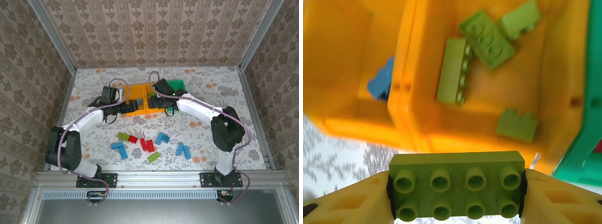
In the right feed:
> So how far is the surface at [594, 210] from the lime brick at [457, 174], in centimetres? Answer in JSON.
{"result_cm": 5.0}
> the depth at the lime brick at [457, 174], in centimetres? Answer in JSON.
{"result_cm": 8.2}
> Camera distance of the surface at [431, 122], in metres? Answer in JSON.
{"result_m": 0.176}
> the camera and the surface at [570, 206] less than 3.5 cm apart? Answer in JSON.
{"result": false}
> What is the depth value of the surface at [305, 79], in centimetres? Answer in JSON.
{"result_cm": 17.7}
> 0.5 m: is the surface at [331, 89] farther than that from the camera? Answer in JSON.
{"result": false}
